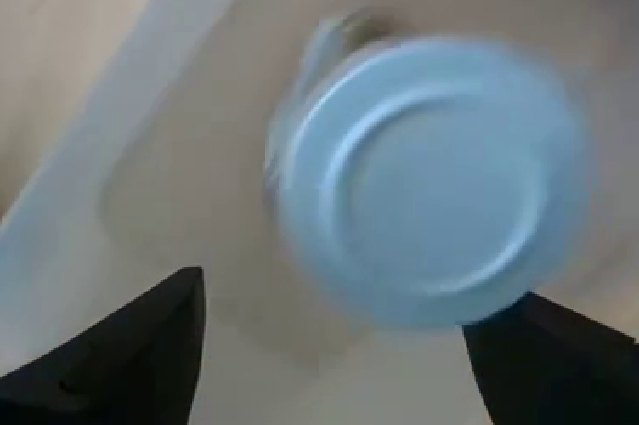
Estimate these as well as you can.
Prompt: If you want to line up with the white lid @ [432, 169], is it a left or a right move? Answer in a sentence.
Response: Measured against the claw, the white lid @ [432, 169] lies right.

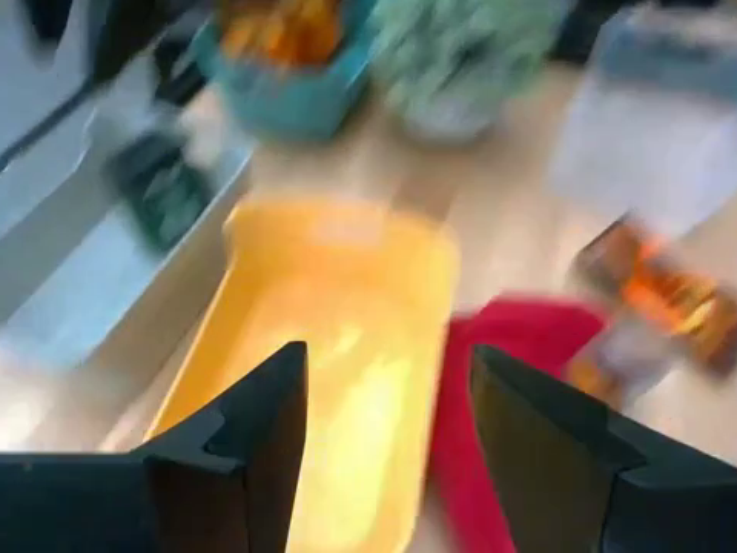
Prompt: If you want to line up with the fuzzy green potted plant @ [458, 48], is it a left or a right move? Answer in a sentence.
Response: Measured against the claw, the fuzzy green potted plant @ [458, 48] lies right.

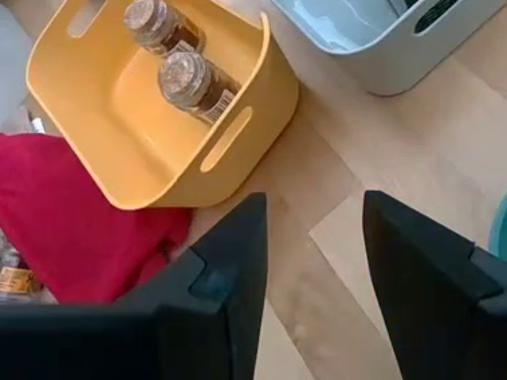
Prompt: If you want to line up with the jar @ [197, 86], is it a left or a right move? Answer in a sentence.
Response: Measured against the claw, the jar @ [197, 86] lies left.

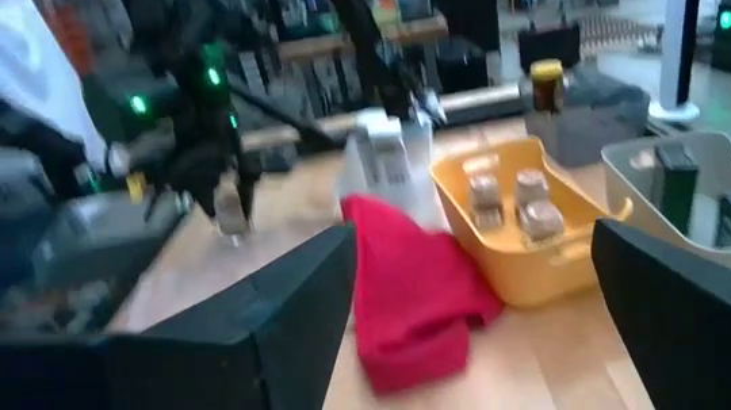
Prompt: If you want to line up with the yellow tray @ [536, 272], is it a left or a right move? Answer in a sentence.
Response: Measured against the claw, the yellow tray @ [536, 272] lies right.

